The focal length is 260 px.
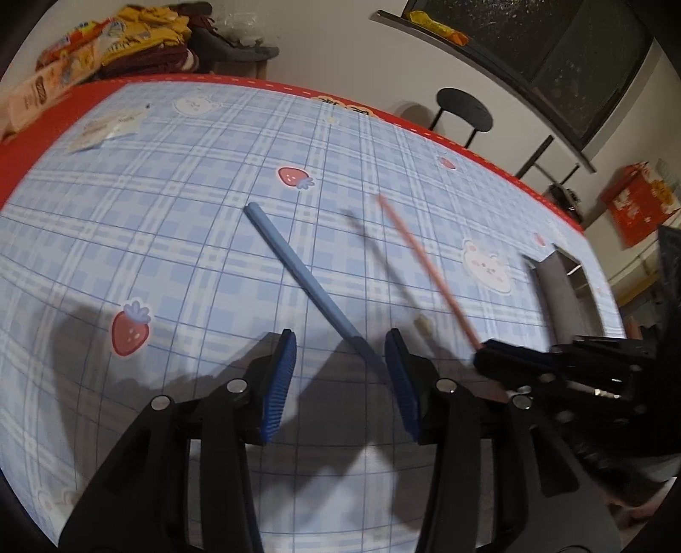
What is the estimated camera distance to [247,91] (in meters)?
0.265

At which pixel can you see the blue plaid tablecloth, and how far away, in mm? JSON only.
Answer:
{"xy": [170, 238], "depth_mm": 135}

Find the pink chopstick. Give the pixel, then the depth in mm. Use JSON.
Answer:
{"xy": [426, 264], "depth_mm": 192}

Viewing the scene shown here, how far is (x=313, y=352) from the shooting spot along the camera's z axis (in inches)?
5.15

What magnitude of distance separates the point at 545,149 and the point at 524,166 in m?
0.174

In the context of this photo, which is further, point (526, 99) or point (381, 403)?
point (526, 99)

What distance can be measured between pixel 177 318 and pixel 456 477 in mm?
134

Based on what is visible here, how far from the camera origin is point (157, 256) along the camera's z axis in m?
0.127

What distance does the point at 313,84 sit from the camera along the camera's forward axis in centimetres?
86.2

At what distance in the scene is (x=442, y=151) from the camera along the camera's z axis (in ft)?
1.095

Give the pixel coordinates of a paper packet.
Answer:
(107, 130)

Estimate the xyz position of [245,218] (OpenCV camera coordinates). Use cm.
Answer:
(-6.2, -3.5, 16.1)

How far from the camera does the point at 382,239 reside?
0.190 metres

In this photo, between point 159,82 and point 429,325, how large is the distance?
1.501 feet

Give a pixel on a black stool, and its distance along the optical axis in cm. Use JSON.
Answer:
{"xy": [464, 113], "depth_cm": 77.4}

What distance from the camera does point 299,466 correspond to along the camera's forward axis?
0.097 metres

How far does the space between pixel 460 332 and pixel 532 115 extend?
137.0 cm

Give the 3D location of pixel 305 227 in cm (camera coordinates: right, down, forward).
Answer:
(-2.3, -3.0, 17.3)

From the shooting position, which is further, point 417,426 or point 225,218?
point 225,218

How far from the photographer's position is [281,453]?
0.323ft

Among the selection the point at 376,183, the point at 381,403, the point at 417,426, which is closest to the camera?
the point at 417,426

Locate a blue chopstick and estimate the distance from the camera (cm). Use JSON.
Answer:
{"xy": [298, 266], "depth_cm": 15.3}
